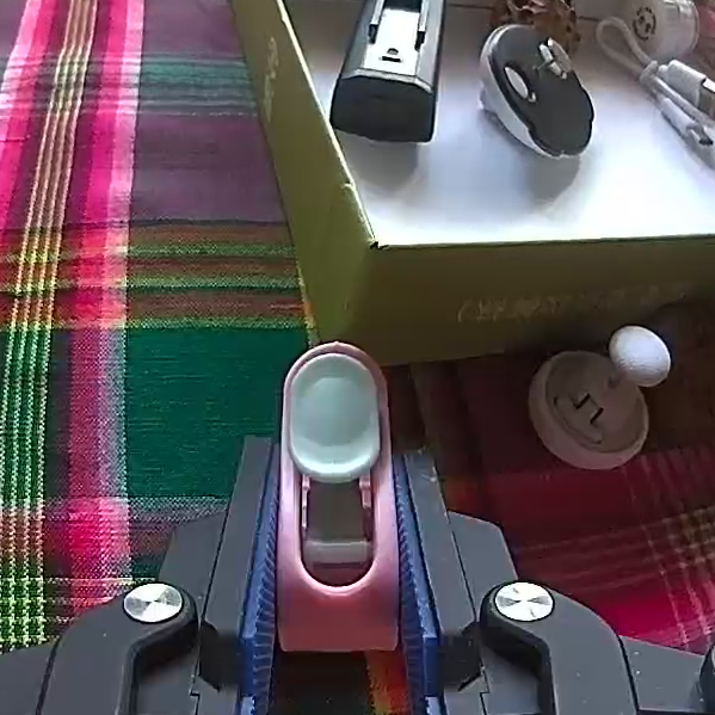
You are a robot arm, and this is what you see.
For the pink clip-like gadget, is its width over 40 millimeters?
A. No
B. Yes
A
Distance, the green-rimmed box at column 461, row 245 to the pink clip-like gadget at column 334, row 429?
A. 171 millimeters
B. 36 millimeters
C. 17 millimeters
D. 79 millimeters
B
